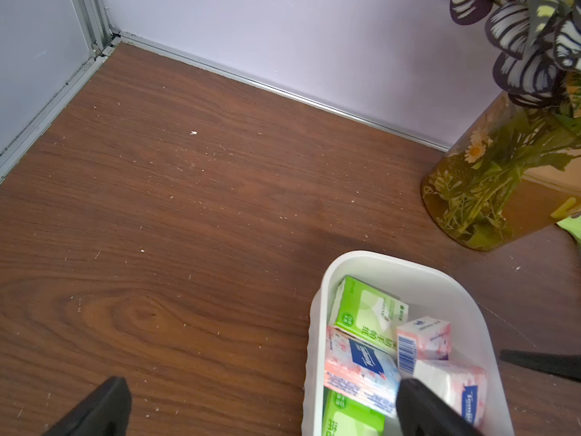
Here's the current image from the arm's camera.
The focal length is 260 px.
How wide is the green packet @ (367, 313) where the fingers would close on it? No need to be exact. 7 cm
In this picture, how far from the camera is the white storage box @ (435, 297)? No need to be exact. 27 cm
